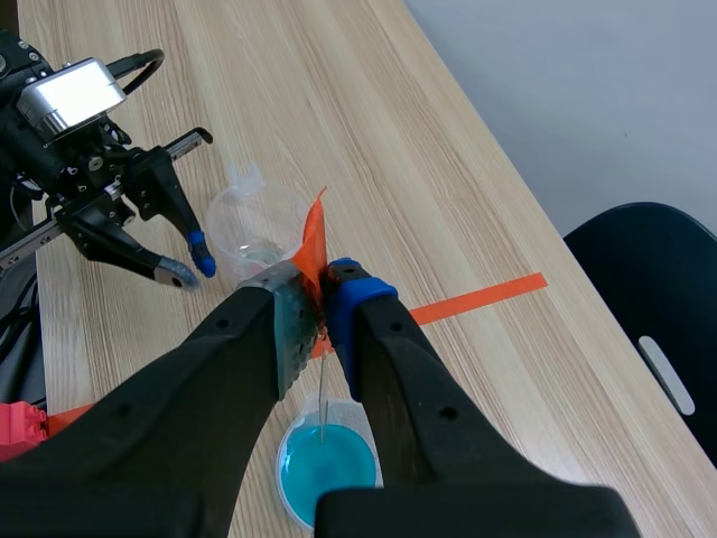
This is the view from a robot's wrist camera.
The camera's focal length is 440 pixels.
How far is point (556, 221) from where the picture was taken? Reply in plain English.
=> The camera depth at point (556, 221) is 119.1 centimeters.
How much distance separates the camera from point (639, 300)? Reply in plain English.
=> Relative to the camera, point (639, 300) sits at a depth of 58.3 centimeters.
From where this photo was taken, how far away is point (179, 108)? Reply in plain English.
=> Seen from the camera, point (179, 108) lies at a depth of 56.6 centimeters.
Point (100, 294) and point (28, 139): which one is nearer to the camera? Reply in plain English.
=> Between point (100, 294) and point (28, 139), the one closer to the camera is point (28, 139).
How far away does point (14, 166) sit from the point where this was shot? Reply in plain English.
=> The camera is separated from point (14, 166) by 28.0 centimeters.
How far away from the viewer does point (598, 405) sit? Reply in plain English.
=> In camera coordinates, point (598, 405) has a depth of 47.9 centimeters.
